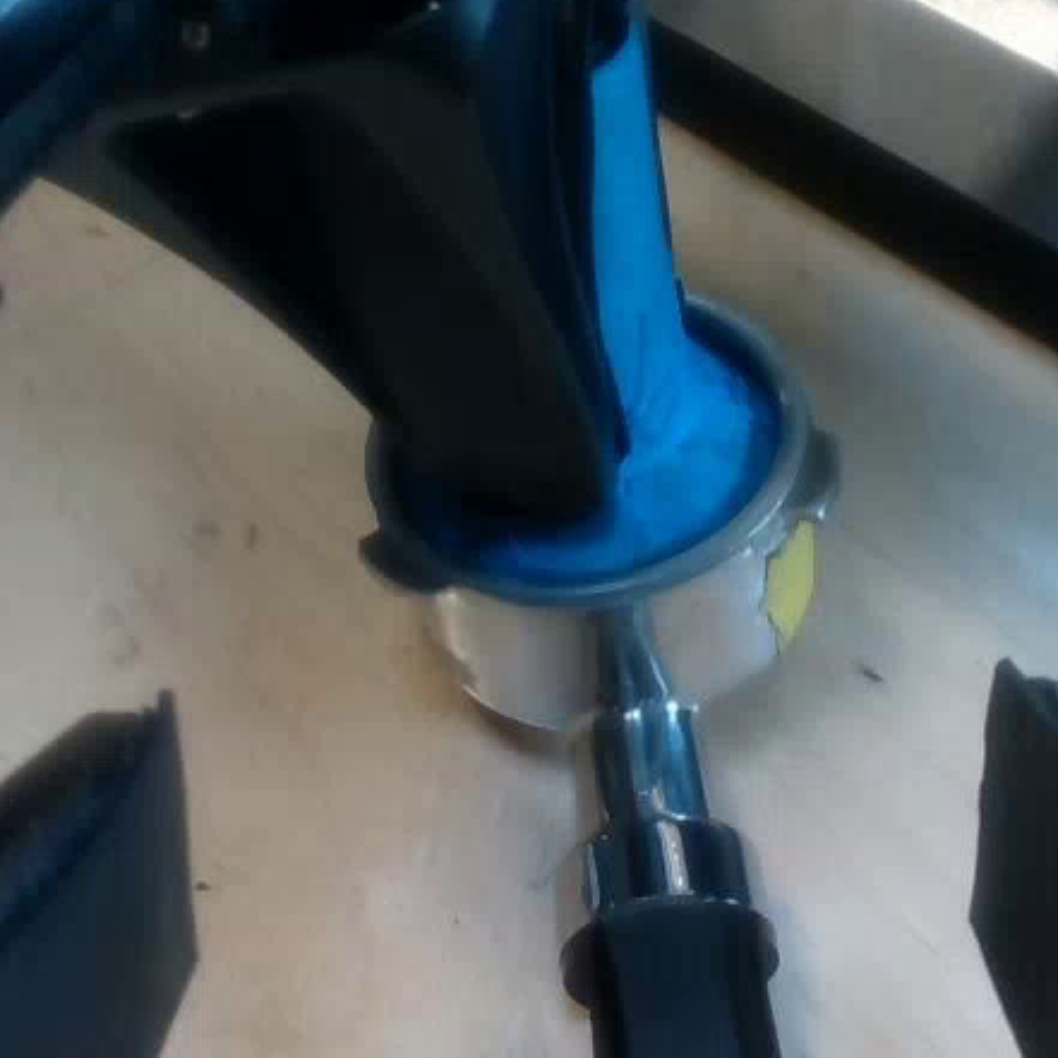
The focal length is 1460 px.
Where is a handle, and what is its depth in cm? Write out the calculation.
Position in the image: (670, 972)
Opposite edges: (564, 977), (768, 977)
Size in pixels = 768 - 564 = 204 px
Real size ≈ 2.5 cm
Distance from the camera = focal length · real size / size in pixels = 1460 · 2.5 / 204 = 17.9 cm
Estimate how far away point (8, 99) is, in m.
0.100
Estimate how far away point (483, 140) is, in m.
0.129
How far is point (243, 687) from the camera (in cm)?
21.5
